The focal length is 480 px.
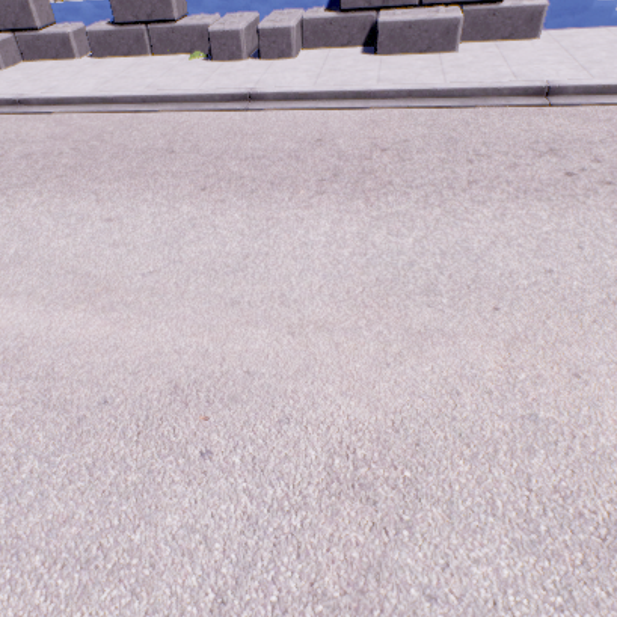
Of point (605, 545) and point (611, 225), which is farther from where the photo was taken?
point (611, 225)

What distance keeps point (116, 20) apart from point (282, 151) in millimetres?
8909

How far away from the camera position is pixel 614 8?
43.2ft

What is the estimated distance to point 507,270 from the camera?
5816 mm

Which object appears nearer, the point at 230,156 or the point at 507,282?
the point at 507,282

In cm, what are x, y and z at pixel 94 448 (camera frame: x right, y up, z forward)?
(-184, -120, 392)

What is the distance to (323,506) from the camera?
3588mm

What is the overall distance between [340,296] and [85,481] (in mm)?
3180

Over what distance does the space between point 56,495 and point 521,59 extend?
12597mm

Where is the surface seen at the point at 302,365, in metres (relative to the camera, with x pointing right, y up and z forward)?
(-0.08, -0.55, 4.67)

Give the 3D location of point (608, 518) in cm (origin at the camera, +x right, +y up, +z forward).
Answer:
(203, -144, 358)

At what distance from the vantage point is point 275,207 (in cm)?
712

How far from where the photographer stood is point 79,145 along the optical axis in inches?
369

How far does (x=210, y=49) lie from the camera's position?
12838 millimetres

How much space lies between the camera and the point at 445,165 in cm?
804

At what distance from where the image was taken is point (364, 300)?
17.8 feet

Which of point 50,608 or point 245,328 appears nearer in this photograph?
point 50,608

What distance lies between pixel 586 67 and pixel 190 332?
10.5 m

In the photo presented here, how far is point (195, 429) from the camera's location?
409 cm

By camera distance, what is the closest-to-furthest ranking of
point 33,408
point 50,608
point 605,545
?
1. point 50,608
2. point 605,545
3. point 33,408

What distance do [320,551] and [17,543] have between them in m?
2.20

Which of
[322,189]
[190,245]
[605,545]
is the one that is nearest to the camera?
[605,545]

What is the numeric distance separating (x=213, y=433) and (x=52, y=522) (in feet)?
4.56
